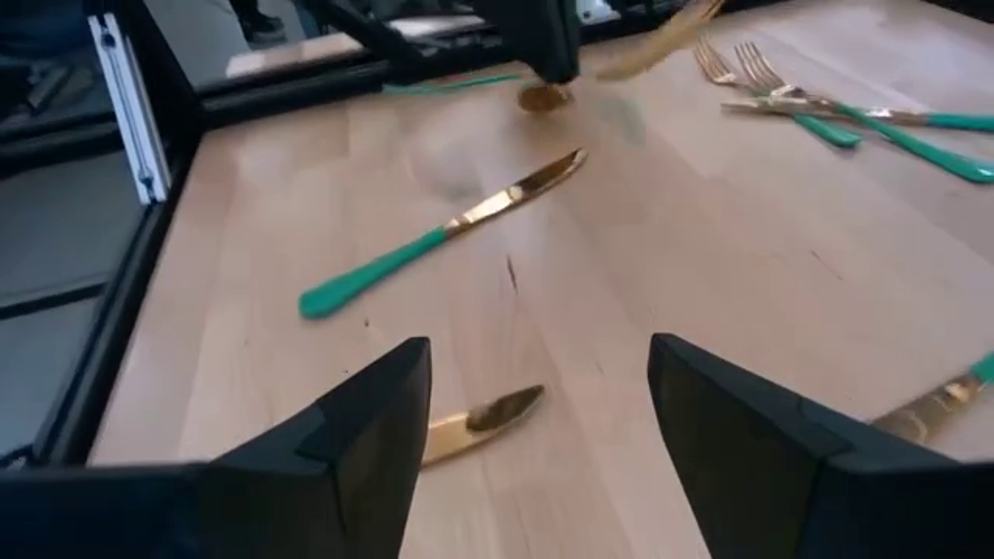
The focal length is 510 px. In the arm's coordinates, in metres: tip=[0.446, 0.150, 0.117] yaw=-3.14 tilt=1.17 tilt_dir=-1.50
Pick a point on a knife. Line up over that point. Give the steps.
Knife: at (443, 230)
Going straight down, the gripper lands at: (573, 555)
Offset right in the picture ≈ -0.065 m
Offset up in the picture ≈ 0.196 m
Picture right, in the arm's axes = (cos(yaw), sin(yaw)) = (cos(-3.14), sin(-3.14)) = (-1.000, -0.002)
Picture up, in the arm's axes = (-sin(yaw), cos(yaw)) = (0.002, -1.000)
Move = offset right * picture right + offset up * picture up = -0.065 * (-1.000, -0.002) + 0.196 * (0.002, -1.000) = (0.065, -0.196) m
New position = tip + move = (0.446, 0.150) + (0.065, -0.196) = (0.511, -0.046) m
Distance to move = sqrt(0.065^2 + (-0.196)^2) = 0.206 m
Lined up to begin with (within 0.02 m)? 0.206 >= 0.02, so no
